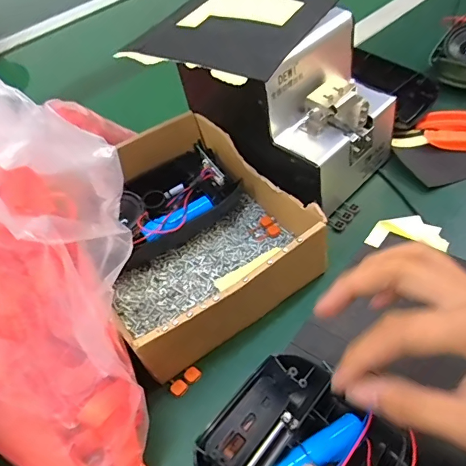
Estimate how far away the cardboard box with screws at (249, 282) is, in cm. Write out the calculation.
Endpoints: (171, 118), (171, 380)
Actual span: about 23.7 cm
Apparent span = 380 - 118 = 262 px
Focal length: about 440 px
Depth = focal length * actual span / apparent span = 440 * 23.7 / 262 = 39.8 cm
